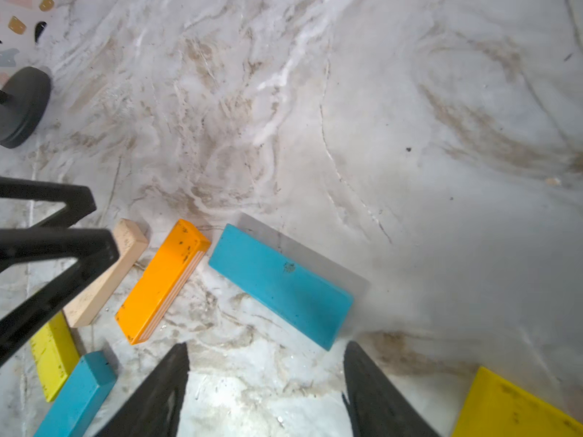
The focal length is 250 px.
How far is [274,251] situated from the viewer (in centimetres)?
14.9

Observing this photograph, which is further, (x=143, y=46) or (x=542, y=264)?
(x=143, y=46)

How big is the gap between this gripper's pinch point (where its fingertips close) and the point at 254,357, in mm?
66

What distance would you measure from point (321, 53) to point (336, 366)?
198 millimetres

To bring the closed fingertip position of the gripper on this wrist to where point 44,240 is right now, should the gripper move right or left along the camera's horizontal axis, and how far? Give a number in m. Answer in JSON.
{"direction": "left", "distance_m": 0.082}

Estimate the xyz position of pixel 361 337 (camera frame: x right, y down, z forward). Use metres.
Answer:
(0.038, 0.061, 0.139)

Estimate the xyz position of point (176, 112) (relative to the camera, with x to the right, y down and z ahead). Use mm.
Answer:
(-109, -94, 221)

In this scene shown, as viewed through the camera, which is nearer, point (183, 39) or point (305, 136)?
point (305, 136)

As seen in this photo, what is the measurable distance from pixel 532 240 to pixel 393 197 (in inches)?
2.44

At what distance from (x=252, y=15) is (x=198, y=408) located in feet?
0.969

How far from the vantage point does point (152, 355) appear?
0.172 metres

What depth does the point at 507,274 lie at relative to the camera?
0.129m

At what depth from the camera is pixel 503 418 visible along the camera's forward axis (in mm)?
106

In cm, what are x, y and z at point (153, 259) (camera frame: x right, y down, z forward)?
(-10.3, 2.9, 17.4)

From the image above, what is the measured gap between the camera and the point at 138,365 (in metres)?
0.173

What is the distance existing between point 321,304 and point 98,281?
0.181 m

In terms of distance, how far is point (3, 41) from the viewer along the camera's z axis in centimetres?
36.1

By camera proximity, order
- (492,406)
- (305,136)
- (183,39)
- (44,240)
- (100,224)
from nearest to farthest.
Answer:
(44,240) < (492,406) < (305,136) < (100,224) < (183,39)

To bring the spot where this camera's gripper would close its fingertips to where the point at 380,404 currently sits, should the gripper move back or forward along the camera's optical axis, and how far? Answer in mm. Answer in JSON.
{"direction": "back", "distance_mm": 25}

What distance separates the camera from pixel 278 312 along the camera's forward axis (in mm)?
140

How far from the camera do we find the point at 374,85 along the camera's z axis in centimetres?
17.0

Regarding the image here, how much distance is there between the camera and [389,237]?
146mm

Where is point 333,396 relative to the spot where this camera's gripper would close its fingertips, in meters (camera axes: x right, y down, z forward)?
(0.032, 0.040, 0.042)

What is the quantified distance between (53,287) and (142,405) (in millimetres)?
67

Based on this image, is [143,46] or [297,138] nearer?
[297,138]

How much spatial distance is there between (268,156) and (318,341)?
11.9 centimetres

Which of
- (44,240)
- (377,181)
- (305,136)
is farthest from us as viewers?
(305,136)
